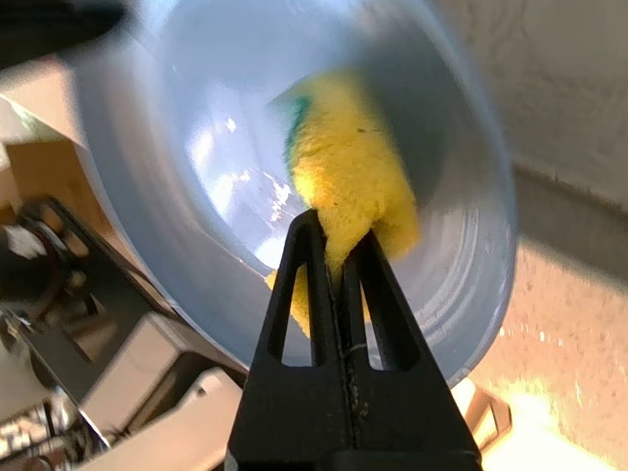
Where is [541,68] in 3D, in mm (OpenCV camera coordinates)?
(207, -152, 446)

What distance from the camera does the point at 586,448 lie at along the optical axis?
28.9cm

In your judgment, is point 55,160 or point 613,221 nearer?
point 613,221

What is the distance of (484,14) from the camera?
462 millimetres

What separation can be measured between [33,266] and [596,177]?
55.4cm

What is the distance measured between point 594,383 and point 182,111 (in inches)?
10.84

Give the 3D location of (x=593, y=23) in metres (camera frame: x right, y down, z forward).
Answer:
(0.240, -0.182, 0.422)

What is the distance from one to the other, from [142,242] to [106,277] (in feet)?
0.93

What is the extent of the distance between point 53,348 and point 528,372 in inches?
18.78

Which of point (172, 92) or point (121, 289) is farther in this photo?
point (121, 289)

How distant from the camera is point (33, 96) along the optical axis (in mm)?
473

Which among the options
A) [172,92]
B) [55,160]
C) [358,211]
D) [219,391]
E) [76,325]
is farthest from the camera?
[55,160]

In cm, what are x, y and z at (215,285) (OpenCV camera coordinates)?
(-5.4, 2.7, 25.4)

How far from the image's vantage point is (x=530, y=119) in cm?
45.7

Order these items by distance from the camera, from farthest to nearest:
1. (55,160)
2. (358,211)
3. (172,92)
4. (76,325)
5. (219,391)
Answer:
1. (55,160)
2. (76,325)
3. (219,391)
4. (172,92)
5. (358,211)

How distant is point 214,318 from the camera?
25.0cm

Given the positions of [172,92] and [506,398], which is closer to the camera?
[172,92]

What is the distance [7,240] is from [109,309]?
0.405 feet

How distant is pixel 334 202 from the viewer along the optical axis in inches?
4.78

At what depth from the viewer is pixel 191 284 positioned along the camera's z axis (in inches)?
10.01

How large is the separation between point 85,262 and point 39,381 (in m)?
1.48

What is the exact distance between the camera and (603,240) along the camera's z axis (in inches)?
17.29

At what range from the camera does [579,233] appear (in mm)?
448
